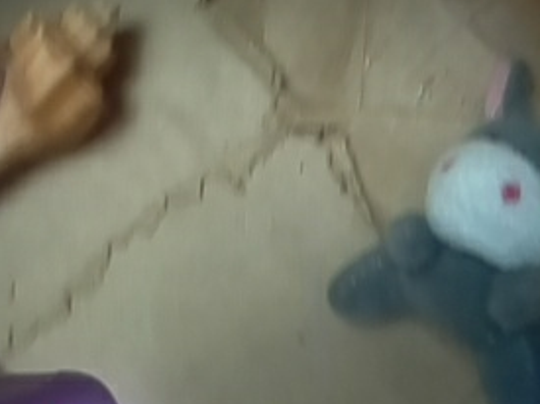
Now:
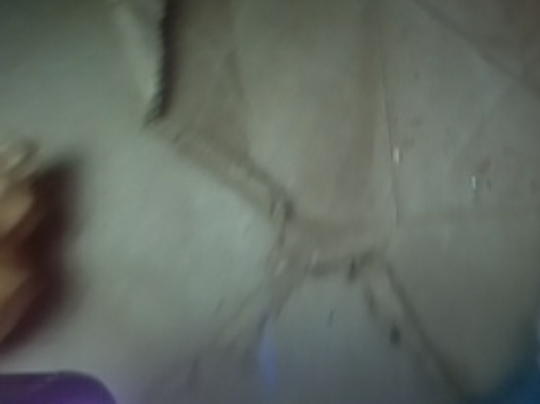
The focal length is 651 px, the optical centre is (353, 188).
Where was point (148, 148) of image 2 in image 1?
[194, 24]
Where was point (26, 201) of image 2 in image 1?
[108, 48]
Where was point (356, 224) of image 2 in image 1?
[330, 104]
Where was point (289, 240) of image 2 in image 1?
[281, 106]
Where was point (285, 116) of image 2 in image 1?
[293, 20]
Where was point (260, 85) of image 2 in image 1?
out of view
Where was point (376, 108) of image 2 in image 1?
[358, 25]
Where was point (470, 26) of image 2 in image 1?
out of view
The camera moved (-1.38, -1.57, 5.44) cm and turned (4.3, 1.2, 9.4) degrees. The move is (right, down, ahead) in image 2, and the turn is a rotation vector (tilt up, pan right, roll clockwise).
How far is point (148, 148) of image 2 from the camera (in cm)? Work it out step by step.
Match in image 1: (194, 24)
Lens distortion: small
With the camera's turn undone = (194, 24) rotated by (-4.3, -1.2, -9.4) degrees = (161, 103)
Shift in y = 103 - 148 = -45 px
Pixels from centre = 103 - 188 = -85 px
Depth = (focal length · move down - pixels from centre · move ahead) / shift = (651 · (-1.57) - (-85) · 5.44) / (-45) = (-1022.07 - (-462.4)) / (-45) = -559.67 / (-45) = 12.4 cm
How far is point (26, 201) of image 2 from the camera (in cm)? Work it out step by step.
Match in image 1: (108, 48)
Lens distortion: too large to triangulate
Depth by eye ≈ 10.7 cm
